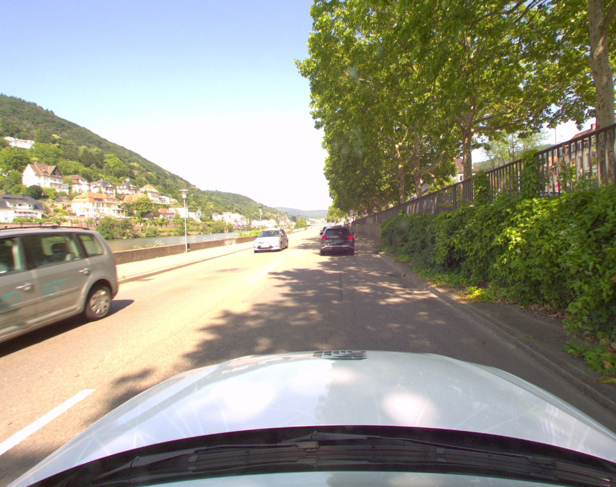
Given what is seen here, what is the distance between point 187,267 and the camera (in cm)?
1510

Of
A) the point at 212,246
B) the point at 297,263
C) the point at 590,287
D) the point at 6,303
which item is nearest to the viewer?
the point at 590,287

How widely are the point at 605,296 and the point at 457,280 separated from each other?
3.62 meters

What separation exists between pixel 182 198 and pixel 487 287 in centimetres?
1952

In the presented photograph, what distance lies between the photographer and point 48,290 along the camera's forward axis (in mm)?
5067

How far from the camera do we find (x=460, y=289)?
6616 mm

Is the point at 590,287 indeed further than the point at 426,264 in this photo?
No

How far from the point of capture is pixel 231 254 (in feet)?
70.6

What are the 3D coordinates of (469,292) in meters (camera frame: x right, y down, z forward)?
(3.25, 0.96, 6.34)

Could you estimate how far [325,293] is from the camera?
24.9 feet

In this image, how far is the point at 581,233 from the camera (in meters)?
3.67

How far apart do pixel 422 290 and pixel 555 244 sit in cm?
376

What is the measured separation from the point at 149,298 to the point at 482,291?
7.09 metres

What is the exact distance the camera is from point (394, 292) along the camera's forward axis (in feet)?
24.5

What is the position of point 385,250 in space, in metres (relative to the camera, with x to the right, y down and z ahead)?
(4.11, 0.32, 16.72)

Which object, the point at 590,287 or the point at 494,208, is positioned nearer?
the point at 590,287

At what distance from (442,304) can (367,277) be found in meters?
3.78

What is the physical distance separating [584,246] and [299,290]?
5.60 meters

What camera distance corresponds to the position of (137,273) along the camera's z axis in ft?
23.7

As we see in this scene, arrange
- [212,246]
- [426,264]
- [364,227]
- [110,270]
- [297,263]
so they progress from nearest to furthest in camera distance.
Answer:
[110,270], [426,264], [297,263], [212,246], [364,227]

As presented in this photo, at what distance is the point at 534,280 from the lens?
4.89 metres

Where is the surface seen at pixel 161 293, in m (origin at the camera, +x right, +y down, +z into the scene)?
(-3.57, 1.21, 8.51)

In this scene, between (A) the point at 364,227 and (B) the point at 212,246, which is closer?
(B) the point at 212,246
